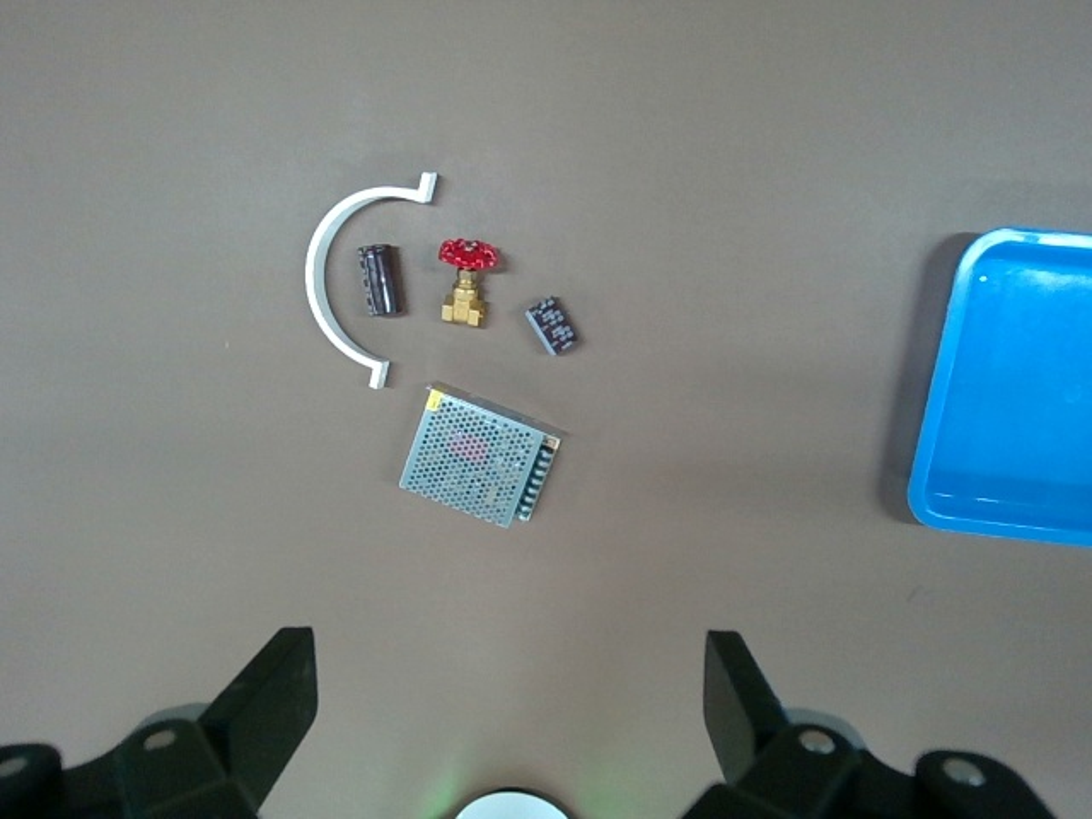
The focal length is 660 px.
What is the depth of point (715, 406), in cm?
61.4
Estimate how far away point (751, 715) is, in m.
0.115
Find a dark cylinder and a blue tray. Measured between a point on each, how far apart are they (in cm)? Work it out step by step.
Dark cylinder: at (377, 260), depth: about 58.4 cm
Blue tray: at (1002, 461), depth: about 60.1 cm
Difference across the image: about 59.5 cm
Depth difference = 60.1 - 58.4 = 1.7 cm
Distance = sqrt(difference across the image^2 + depth difference^2) = sqrt(59.5^2 + 1.7^2) = 59.5 cm
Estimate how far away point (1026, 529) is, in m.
0.581
